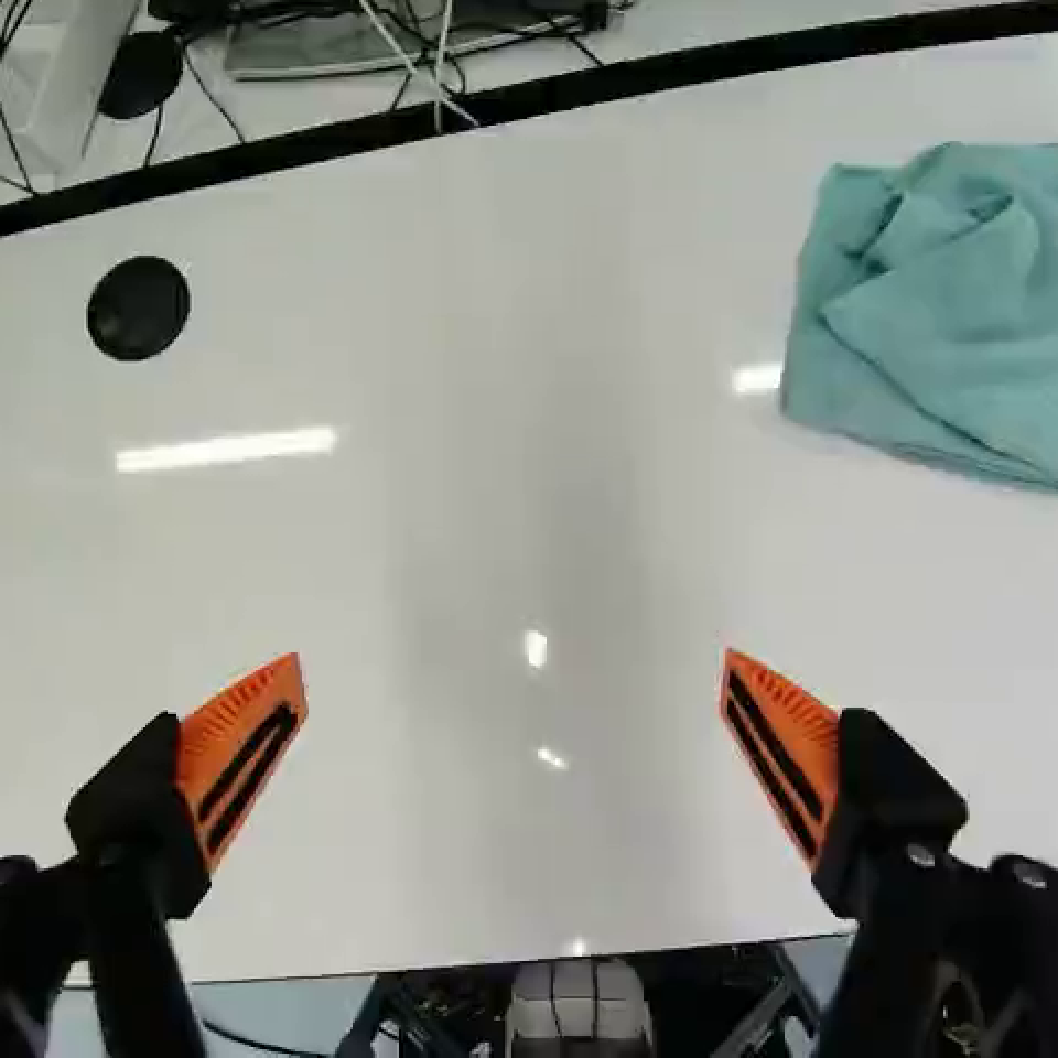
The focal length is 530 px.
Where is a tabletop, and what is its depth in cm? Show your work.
Pixel: (439, 571)
Endpoints: (539, 121), (608, 950)
Apparent size = √((608 − 539)² + (950 − 121)²) = 832 px
True size ≈ 58.6 cm
Distance from the camera = focal length × true size / apparent size = 530 × 58.6 / 832 = 37.3 cm
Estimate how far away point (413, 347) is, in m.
0.392
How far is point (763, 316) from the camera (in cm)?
36.8
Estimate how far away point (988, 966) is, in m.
0.100
